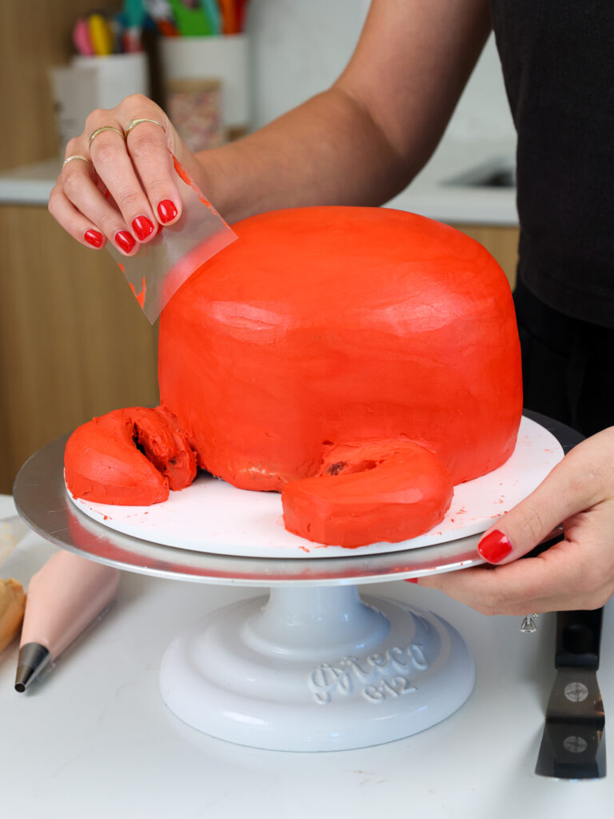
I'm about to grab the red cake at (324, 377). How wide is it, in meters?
0.254m
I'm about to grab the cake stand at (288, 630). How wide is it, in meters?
0.271m
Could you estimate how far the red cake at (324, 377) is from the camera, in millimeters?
783mm
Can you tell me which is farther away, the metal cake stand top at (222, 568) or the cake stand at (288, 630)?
the cake stand
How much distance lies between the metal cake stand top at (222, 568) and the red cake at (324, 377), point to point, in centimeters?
12.2cm
